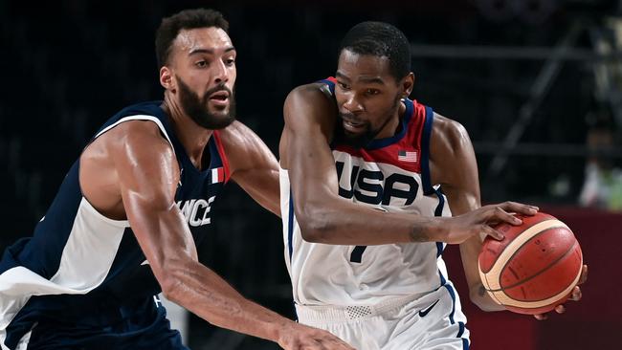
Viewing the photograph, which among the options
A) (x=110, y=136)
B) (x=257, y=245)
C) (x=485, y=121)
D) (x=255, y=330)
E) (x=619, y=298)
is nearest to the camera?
(x=255, y=330)

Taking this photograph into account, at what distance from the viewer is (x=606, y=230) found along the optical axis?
1177 cm

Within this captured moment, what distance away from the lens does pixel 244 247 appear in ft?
53.7

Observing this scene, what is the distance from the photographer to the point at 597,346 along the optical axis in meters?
11.7

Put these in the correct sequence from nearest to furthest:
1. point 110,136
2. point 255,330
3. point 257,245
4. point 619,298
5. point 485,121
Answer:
1. point 255,330
2. point 110,136
3. point 619,298
4. point 257,245
5. point 485,121

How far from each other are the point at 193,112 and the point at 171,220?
1156mm

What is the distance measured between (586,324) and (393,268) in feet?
12.4

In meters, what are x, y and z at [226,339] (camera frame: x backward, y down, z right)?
(-15.77, 1.24, -0.64)

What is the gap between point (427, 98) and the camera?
1617cm

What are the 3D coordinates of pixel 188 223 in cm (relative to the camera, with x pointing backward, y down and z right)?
(-827, 19, -48)

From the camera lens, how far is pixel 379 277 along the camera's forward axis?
8211 mm

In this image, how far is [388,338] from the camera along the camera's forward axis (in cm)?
821

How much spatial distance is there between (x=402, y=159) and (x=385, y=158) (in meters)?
0.07

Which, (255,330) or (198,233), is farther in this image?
(198,233)

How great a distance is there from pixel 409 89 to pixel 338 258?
74 centimetres

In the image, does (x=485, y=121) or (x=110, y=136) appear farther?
(x=485, y=121)

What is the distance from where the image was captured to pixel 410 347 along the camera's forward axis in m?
8.09

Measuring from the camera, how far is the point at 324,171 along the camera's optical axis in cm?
743

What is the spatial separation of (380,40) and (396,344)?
1.26m

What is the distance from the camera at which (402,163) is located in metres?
8.05

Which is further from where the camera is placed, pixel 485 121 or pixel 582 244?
pixel 485 121

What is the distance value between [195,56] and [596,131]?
897cm

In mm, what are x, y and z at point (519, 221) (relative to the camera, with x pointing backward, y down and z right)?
(-6758, 150, 672)
